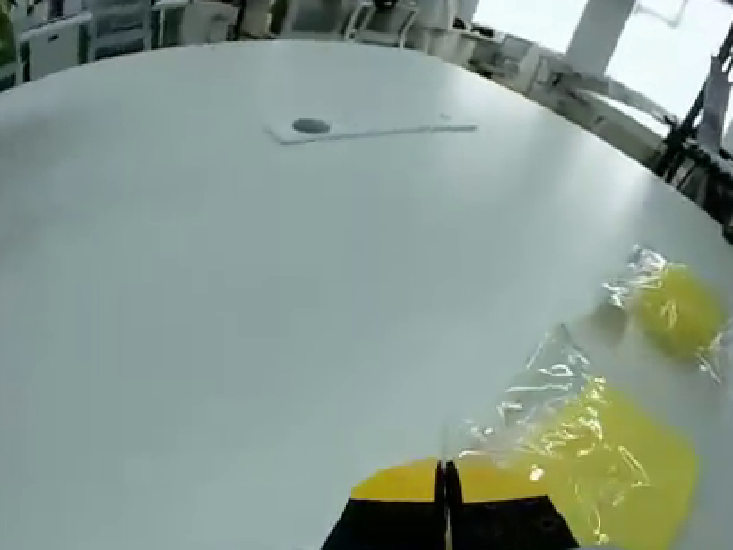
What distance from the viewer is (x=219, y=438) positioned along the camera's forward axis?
0.14 m

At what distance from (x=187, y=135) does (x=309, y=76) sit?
0.977 feet

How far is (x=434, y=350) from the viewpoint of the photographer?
7.50 inches

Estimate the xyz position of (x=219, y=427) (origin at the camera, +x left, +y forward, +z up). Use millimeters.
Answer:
(63, 141, -61)

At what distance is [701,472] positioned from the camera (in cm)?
13.8

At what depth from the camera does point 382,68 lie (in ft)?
2.27

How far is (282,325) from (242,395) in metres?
0.04

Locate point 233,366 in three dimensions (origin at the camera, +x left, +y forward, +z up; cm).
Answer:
(6.2, 16.4, -4.1)

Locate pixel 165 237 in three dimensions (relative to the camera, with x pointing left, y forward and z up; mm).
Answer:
(130, 219, 24)

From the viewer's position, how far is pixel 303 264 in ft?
0.73

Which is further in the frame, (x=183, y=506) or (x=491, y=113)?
(x=491, y=113)

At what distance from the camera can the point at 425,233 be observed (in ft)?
0.88

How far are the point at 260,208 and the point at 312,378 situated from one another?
5.43 inches

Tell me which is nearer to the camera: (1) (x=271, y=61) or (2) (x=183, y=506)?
(2) (x=183, y=506)

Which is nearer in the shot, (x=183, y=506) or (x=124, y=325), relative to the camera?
(x=183, y=506)

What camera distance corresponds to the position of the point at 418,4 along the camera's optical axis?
2843mm

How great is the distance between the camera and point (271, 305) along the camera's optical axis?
195 millimetres

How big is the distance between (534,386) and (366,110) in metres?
0.40

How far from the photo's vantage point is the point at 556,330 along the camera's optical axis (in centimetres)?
21.5

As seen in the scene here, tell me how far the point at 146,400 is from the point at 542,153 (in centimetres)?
54.2

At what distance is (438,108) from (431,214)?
12.66 inches

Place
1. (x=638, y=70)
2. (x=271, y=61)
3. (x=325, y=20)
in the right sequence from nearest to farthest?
(x=271, y=61)
(x=325, y=20)
(x=638, y=70)

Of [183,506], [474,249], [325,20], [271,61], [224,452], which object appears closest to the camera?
[183,506]
